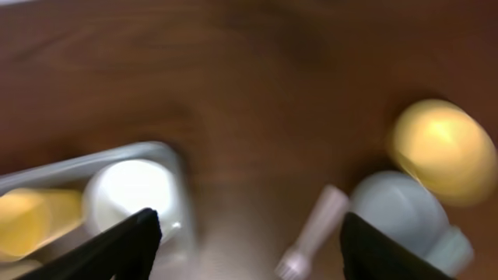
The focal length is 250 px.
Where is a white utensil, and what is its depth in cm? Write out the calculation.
Location: (322, 214)
Endpoints: (302, 229), (323, 241)
Size in pixels = sqrt((323 - 302)^2 + (241 - 229)^2) = 24 px
True size: about 3.6 cm
Depth = focal length * true size / size in pixels = 250 * 3.6 / 24 = 37.5 cm
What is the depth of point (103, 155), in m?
0.391
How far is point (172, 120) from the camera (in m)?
0.395
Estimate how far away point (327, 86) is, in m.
0.397
